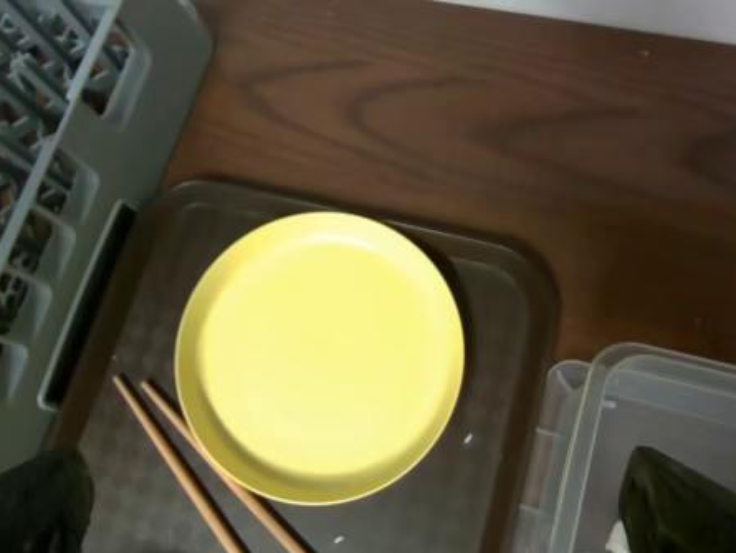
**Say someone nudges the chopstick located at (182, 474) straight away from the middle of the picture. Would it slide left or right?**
left

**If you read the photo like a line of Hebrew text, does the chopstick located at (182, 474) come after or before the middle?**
after

